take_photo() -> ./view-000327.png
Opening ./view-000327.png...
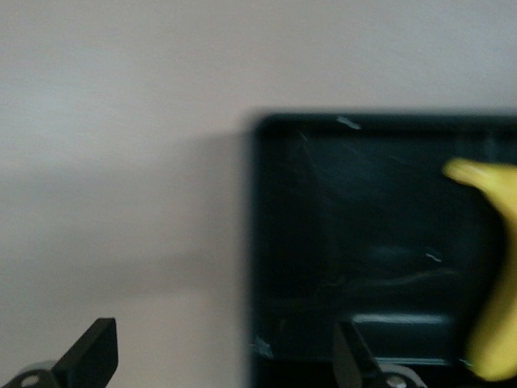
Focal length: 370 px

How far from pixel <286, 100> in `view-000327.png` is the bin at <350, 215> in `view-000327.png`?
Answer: 111 millimeters
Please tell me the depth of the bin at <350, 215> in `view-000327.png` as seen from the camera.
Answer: 320 millimeters
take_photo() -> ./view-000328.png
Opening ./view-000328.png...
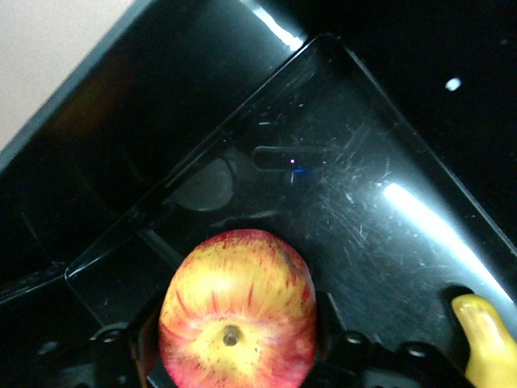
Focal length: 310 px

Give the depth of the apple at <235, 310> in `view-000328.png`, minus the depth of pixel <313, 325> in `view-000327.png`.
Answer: -224 millimeters
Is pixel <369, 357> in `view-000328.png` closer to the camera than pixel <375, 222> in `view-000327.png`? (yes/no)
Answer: Yes
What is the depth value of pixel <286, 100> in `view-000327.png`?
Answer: 301 millimeters
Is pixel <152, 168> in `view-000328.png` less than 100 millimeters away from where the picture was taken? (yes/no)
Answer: No
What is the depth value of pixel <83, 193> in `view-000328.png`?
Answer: 127 millimeters
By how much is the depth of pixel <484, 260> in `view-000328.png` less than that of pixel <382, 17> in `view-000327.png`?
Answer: 124 millimeters
